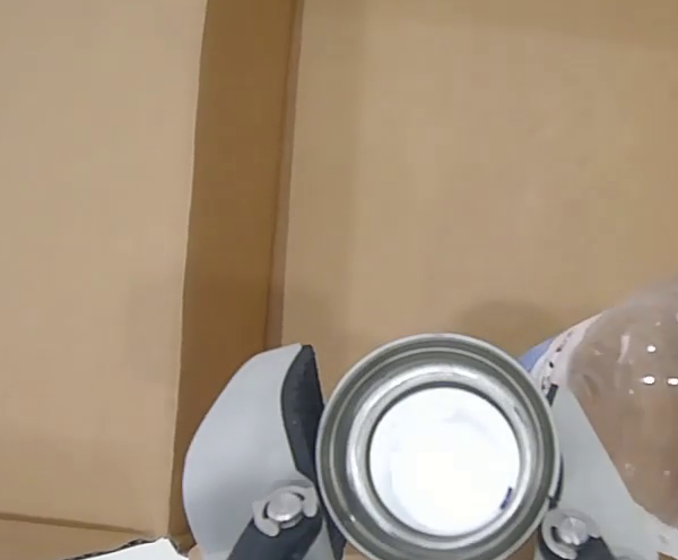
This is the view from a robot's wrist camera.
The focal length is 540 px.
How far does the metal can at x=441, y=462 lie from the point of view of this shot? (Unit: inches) 3.8 inches
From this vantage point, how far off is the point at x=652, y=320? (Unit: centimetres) 10.2 centimetres
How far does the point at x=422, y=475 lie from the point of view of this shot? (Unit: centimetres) 9.6 centimetres
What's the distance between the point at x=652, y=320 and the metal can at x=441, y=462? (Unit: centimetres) 5.2 centimetres
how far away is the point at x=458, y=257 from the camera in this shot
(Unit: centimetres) 24.9 centimetres
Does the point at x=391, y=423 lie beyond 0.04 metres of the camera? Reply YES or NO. YES
